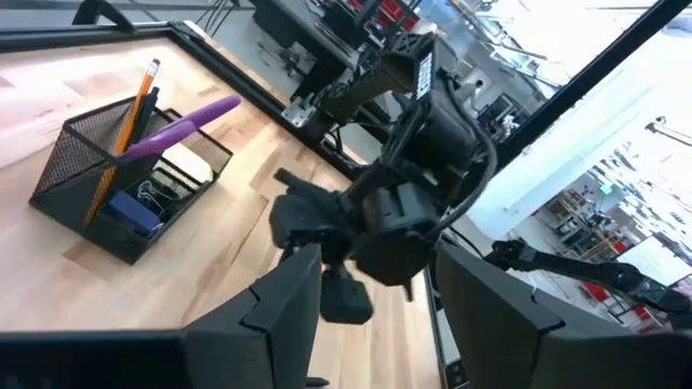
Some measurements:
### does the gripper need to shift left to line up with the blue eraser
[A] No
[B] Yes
B

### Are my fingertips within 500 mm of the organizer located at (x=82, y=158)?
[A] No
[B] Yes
B

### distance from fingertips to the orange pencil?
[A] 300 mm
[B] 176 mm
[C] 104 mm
A

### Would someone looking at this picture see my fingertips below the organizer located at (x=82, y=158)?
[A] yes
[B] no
A

